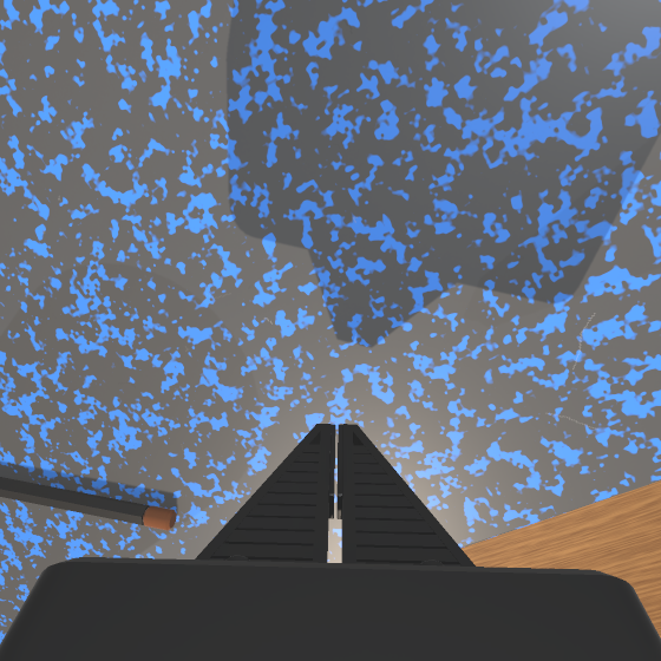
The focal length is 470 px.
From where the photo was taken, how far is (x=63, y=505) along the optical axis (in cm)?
18.7

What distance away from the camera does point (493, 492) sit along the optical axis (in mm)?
159

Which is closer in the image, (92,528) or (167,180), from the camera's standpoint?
(167,180)

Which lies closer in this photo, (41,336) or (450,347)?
(450,347)

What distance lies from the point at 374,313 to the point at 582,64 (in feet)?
0.276

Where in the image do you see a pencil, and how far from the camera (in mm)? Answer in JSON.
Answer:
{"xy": [89, 504], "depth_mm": 185}

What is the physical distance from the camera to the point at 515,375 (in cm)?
14.6

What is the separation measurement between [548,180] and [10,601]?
0.926 feet

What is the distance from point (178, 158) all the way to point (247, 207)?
1.00 inches

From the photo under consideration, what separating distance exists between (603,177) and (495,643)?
114mm

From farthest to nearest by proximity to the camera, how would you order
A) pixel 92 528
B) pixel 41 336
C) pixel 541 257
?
pixel 92 528
pixel 41 336
pixel 541 257

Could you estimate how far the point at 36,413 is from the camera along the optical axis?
0.607ft

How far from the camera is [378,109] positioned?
131mm

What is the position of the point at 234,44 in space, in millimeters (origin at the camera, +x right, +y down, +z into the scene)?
(-27, -80, 133)

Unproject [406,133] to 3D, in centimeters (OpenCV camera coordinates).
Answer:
(2.1, -5.4, 13.1)

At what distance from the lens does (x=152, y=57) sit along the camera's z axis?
13.8 centimetres

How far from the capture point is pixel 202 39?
0.134 m

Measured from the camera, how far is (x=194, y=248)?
0.501ft
